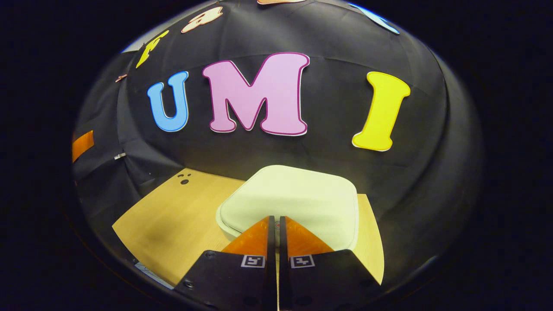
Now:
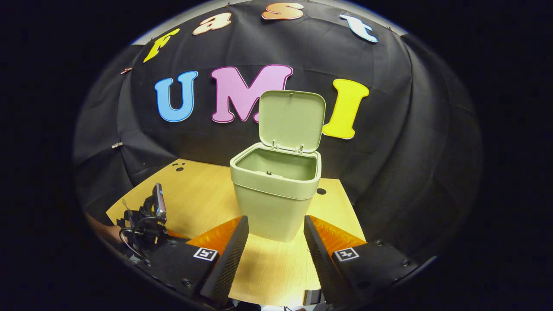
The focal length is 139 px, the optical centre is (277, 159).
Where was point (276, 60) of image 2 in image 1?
[284, 47]
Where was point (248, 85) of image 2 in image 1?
[249, 83]
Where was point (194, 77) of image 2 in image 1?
[184, 79]
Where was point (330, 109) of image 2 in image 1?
[363, 112]
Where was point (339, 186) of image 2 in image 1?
[365, 201]
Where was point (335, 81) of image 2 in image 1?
[369, 74]
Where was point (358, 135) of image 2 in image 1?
[394, 146]
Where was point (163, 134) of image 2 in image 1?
[164, 144]
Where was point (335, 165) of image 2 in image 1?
[364, 181]
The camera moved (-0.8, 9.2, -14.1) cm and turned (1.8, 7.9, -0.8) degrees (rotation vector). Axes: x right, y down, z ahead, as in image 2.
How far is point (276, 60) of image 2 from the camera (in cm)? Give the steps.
Match in image 1: (284, 47)
Lens distortion: too large to triangulate
Estimated depth ≈ 41.6 cm
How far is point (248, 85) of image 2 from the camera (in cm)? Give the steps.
Match in image 1: (249, 83)
Lens distortion: too large to triangulate
Estimated depth ≈ 49.4 cm
